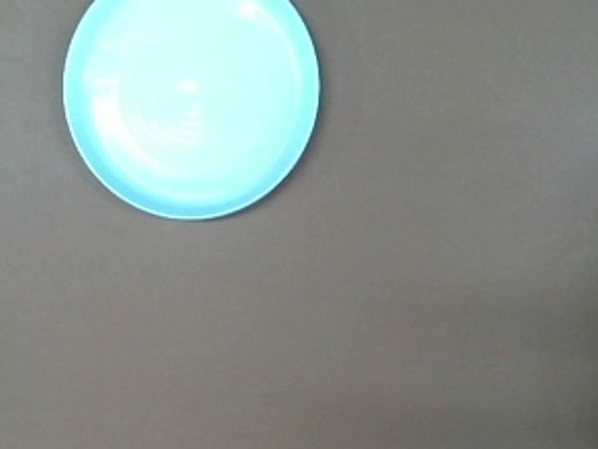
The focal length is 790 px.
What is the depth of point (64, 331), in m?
0.618
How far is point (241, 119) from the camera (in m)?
0.578
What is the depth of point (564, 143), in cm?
57.2
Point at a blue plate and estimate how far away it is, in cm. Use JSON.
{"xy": [190, 84], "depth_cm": 57.7}
